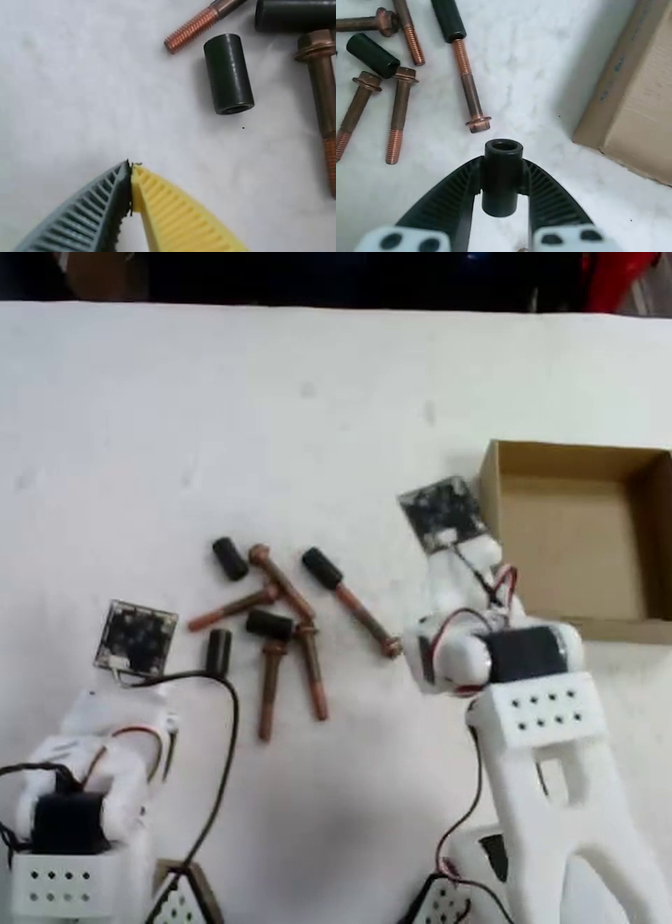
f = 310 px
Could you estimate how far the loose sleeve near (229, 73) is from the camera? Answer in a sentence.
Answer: The loose sleeve near (229, 73) sits about 141 millimeters away.
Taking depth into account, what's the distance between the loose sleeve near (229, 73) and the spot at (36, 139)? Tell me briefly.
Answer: 105 millimeters
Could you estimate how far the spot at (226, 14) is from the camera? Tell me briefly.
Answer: Estimated at 156 millimeters.
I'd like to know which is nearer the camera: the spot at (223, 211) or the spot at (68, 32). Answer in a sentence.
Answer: Pretty sure it's the spot at (223, 211).
